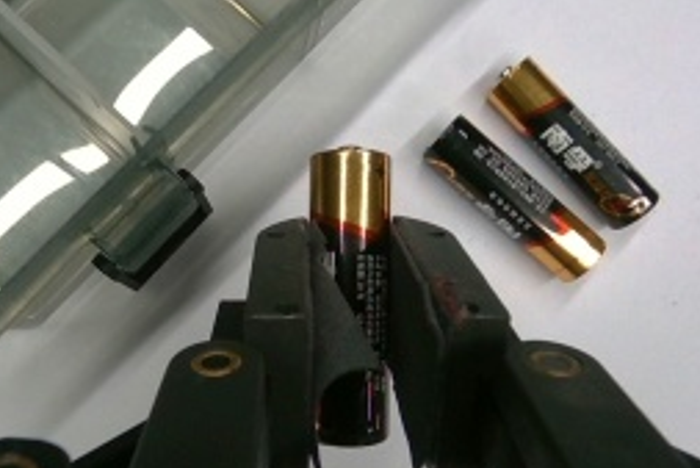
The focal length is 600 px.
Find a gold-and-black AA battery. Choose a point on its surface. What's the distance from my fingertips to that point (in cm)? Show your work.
Where the fingertips would meet: at (342, 281), depth: about 11.4 cm
Gold-and-black AA battery: at (529, 98), depth: about 21.7 cm
Ahead = object depth - fingertip depth = 21.7 - 11.4 = 10.3 cm
Right of the fingertips: about 7.7 cm
Down from the fingertips: about -5.9 cm
Straight-line distance = sqrt(ahead^2 + right^2 + down^2) = sqrt(10.3^2 + 7.7^2 + (-5.9)^2) = 14.1 cm
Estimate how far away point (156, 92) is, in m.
0.205
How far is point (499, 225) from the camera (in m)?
0.206
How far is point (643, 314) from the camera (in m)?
0.216
